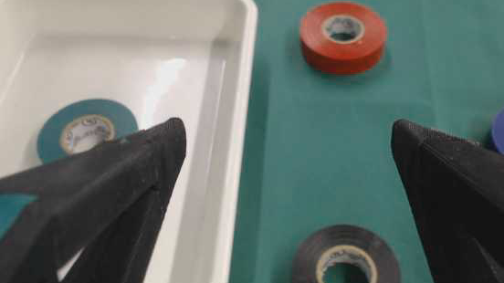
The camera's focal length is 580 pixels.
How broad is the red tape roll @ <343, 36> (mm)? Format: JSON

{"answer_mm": 73}

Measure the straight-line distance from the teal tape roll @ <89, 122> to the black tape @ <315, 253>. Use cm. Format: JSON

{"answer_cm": 19.6}

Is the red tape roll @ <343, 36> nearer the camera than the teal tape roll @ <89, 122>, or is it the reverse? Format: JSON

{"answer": "teal tape roll"}

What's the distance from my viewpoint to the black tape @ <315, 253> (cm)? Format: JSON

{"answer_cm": 36.7}

